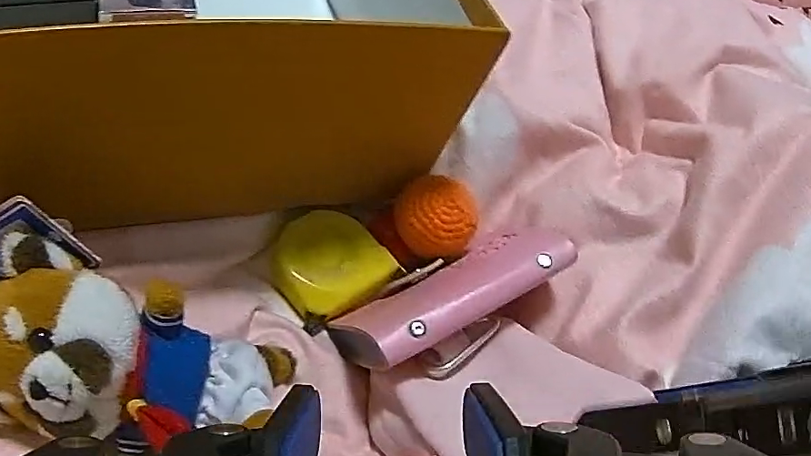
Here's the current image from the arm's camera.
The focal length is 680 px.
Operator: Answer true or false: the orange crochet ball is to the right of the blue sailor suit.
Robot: true
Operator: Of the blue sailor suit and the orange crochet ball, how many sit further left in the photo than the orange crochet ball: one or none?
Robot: one
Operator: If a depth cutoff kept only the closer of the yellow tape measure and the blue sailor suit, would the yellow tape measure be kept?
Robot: no
